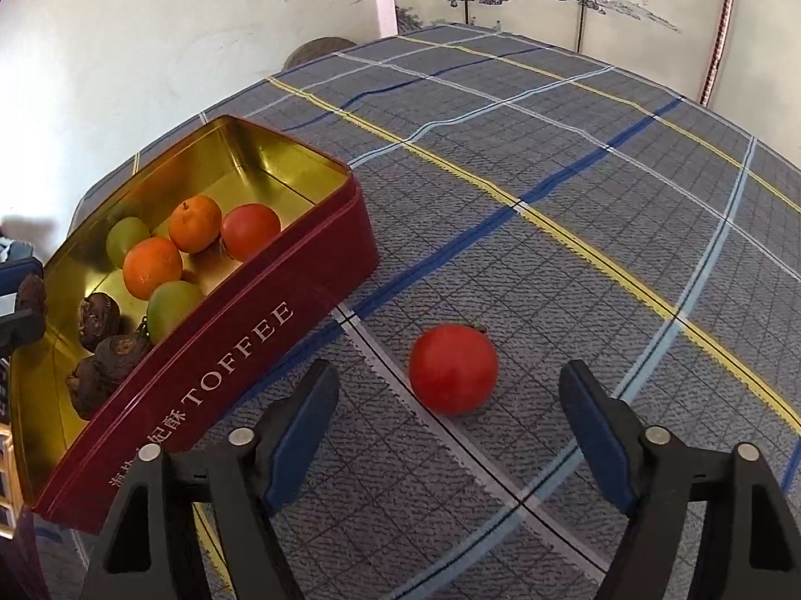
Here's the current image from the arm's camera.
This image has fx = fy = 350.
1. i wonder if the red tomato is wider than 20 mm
yes
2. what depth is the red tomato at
109 mm
